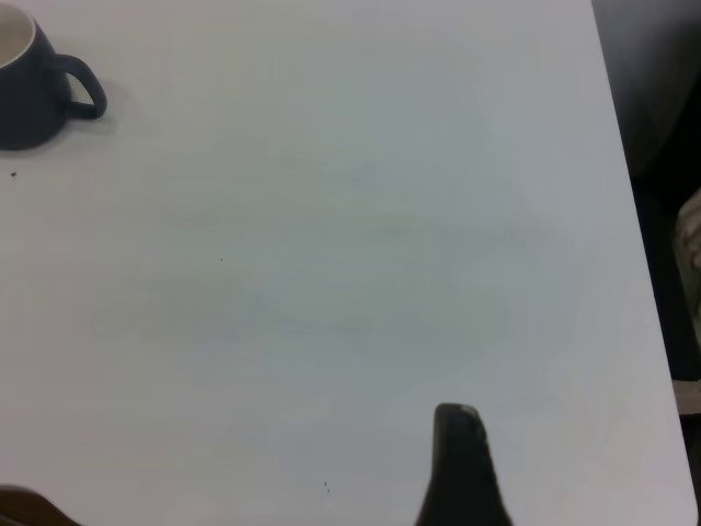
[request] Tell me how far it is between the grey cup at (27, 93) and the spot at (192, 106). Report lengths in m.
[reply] 0.135
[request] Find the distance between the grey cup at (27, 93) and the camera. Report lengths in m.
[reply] 0.507
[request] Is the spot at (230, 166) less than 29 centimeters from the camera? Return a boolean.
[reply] False
